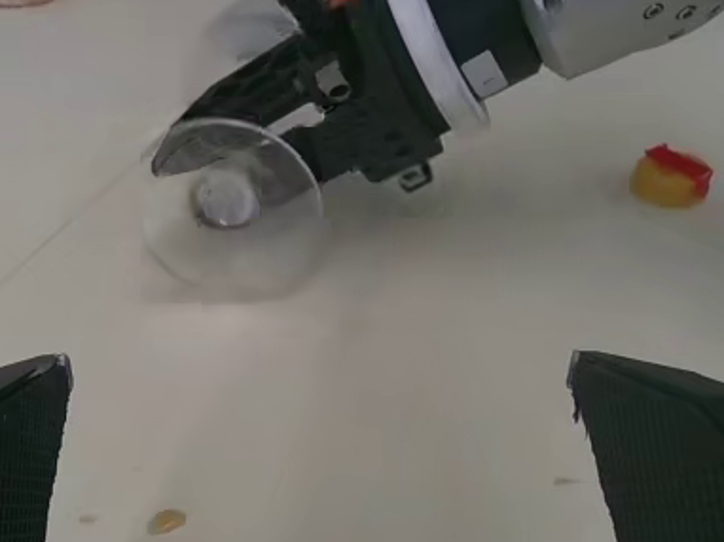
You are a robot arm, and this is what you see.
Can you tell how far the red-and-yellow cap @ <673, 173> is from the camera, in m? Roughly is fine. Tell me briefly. The red-and-yellow cap @ <673, 173> has a depth from the camera of 0.31 m.
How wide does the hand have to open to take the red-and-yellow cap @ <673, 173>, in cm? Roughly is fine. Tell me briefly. The span of the red-and-yellow cap @ <673, 173> from edge to edge is 3 cm.
